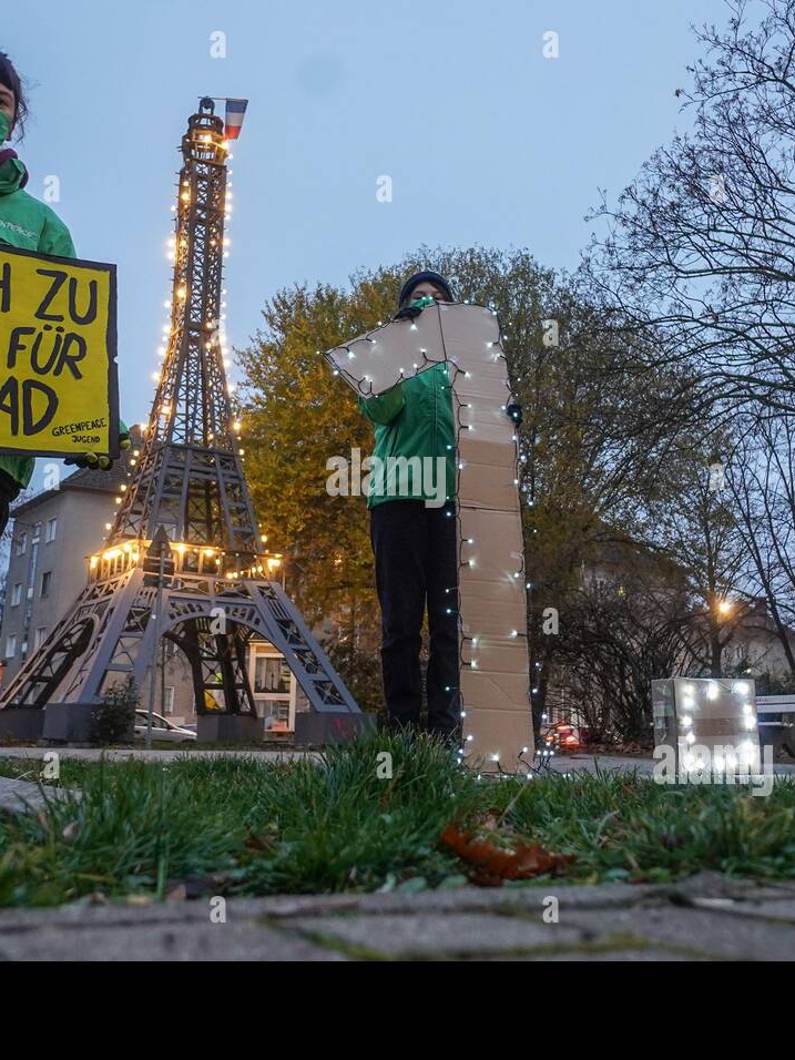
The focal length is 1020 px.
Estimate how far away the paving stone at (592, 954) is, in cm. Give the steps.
Edge pixels: (506, 958), (699, 958)
True span ≈ 20.8 cm
Span in the image = 699 − 506 = 193 px
Distance from the camera = focal length × true span / span in the image = 1020 × 20.8 / 193 = 109.9 cm
